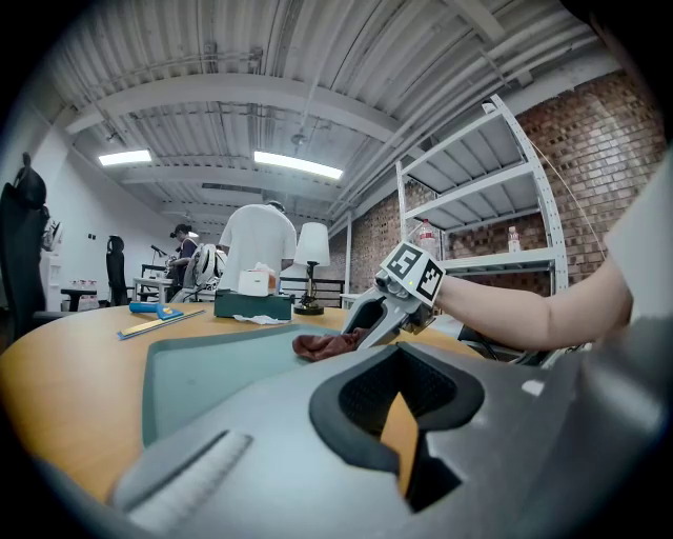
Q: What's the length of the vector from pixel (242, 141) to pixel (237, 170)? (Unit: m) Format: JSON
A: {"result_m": 0.86}
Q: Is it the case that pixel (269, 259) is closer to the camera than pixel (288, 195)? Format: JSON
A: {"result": true}
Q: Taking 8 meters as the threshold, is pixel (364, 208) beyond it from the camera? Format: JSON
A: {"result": false}
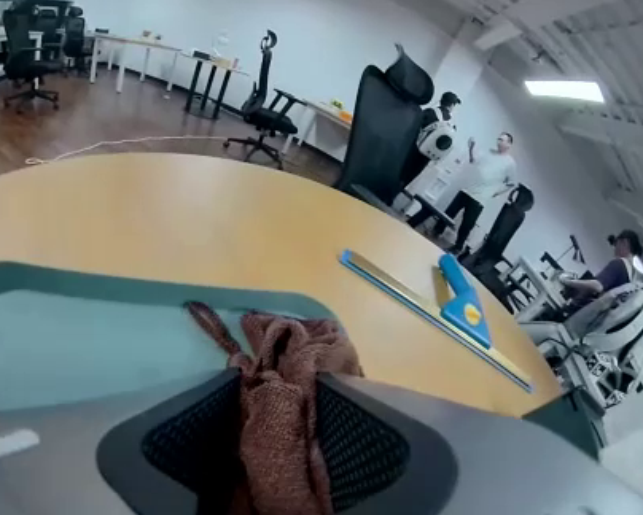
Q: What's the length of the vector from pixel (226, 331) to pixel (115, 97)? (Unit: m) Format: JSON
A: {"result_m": 3.74}
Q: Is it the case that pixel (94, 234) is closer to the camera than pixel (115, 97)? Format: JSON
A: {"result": true}
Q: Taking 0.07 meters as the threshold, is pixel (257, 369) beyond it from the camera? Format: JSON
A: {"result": true}
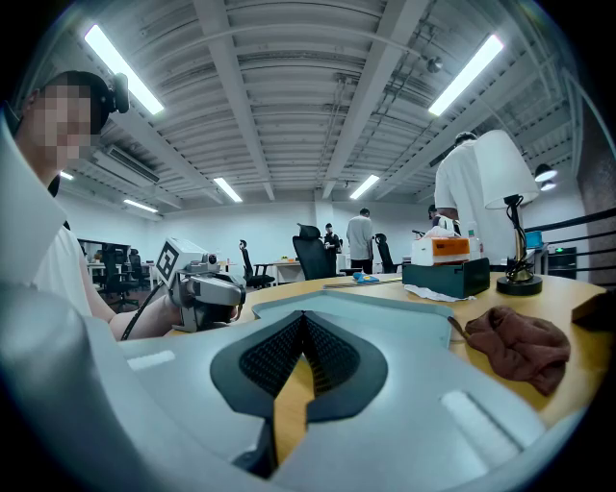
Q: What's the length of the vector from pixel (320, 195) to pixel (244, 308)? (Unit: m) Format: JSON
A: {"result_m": 4.53}
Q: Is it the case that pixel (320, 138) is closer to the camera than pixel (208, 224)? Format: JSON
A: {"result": true}
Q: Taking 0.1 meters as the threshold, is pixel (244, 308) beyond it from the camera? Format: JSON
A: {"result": true}
